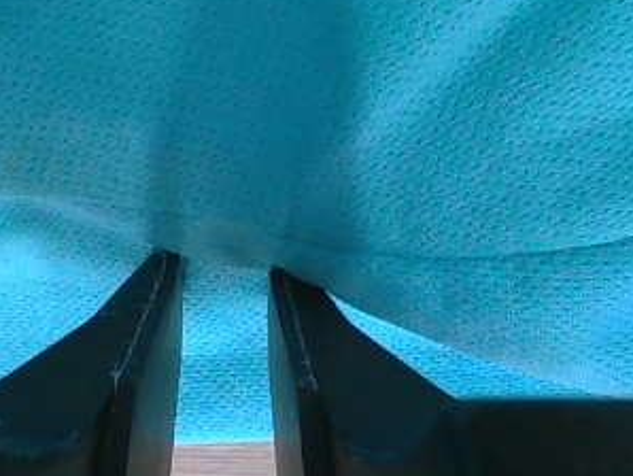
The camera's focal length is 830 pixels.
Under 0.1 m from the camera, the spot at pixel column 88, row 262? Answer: No.
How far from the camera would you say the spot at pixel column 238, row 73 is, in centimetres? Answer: Around 10.9 cm.
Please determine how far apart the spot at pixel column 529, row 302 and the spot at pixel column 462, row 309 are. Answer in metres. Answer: Around 0.010 m.
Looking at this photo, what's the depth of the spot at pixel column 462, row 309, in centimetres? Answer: Around 13.3 cm.
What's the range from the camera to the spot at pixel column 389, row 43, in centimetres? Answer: Around 10.5 cm.
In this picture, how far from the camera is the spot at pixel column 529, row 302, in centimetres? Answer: Around 13.1 cm.
